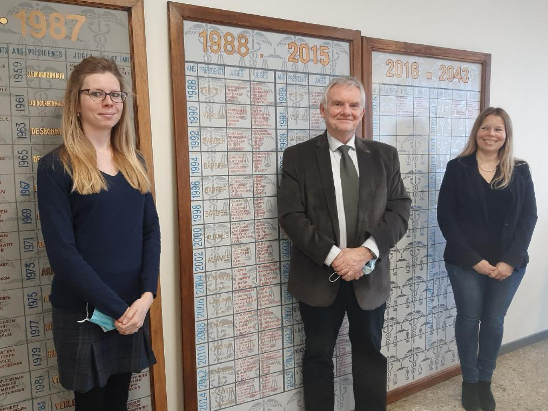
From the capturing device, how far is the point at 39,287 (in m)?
1.48

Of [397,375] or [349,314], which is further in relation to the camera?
[397,375]

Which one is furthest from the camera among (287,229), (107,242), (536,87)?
(536,87)

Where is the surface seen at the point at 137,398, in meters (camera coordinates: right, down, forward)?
(-0.53, 0.75, 1.64)

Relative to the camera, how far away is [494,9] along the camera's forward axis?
2.53m

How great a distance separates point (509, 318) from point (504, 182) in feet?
4.12

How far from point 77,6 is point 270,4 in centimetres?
77

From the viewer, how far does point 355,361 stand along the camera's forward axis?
191 cm

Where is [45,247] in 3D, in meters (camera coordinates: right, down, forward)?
(-0.77, 0.14, 1.43)

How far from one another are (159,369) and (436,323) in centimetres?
161

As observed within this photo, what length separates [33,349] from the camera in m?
1.49

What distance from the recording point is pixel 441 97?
2.36 meters

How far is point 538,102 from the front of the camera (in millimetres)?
2793

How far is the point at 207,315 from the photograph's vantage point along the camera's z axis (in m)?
1.77

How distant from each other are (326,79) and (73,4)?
107 cm

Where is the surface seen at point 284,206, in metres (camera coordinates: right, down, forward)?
(0.04, 0.01, 1.72)

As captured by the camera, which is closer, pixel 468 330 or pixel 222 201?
pixel 222 201

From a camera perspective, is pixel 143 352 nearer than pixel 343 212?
Yes

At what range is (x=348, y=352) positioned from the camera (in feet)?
6.95

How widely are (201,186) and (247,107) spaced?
15.2 inches

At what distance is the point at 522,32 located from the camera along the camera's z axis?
2.66m

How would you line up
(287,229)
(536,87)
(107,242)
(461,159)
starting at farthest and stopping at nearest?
(536,87), (461,159), (287,229), (107,242)

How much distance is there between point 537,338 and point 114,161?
3.09 m
